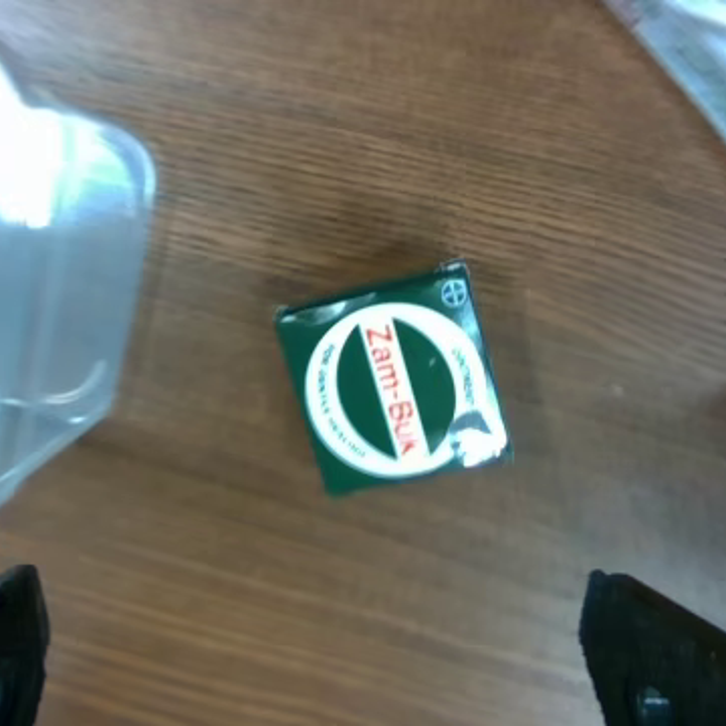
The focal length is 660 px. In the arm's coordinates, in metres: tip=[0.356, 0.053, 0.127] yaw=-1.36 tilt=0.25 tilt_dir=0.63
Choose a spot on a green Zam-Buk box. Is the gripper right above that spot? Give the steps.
Green Zam-Buk box: pixel (384, 343)
Going straight down, the gripper lands at: (369, 402)
Offset right in the picture: about 0.004 m
Offset up in the picture: about 0.019 m
Picture right, in the arm's axes = (cos(yaw), sin(yaw)) = (cos(-1.36), sin(-1.36)) = (0.209, -0.978)
Picture up, in the arm's axes = (-sin(yaw), cos(yaw)) = (0.978, 0.209)
Move = offset right * picture right + offset up * picture up = 0.004 * (0.209, -0.978) + 0.019 * (0.978, 0.209) = (0.019, 0.000) m
Goal = tip + move = (0.356, 0.053) + (0.019, 0.000) = (0.375, 0.053) m
Length of the move = sqrt(0.019^2 + 0.000^2) = 0.019 m
Lined up (within 0.02 m)? 0.019 < 0.02, so yes
